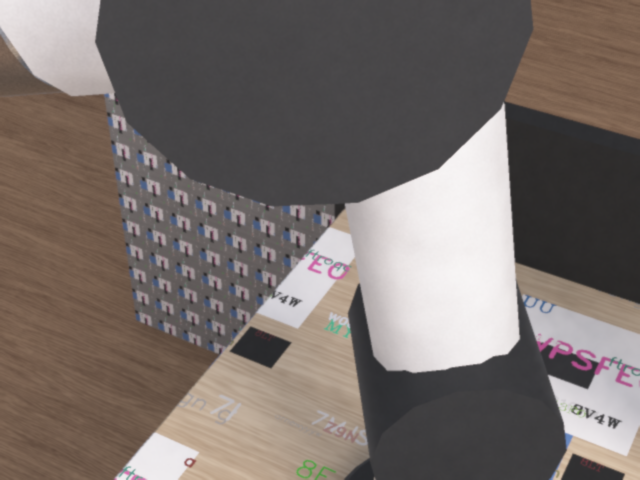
- From where the camera sits, does point x=581, y=427 lie nearer than point x=634, y=117?
1: No
2: Yes
- 2
- From where the camera sits, does point x=520, y=89 lie nearer than point x=352, y=304?
1: No
2: Yes
- 1
- From where the camera sits, does point x=175, y=201 lie nearer than point x=44, y=259?
1: No
2: Yes
- 2
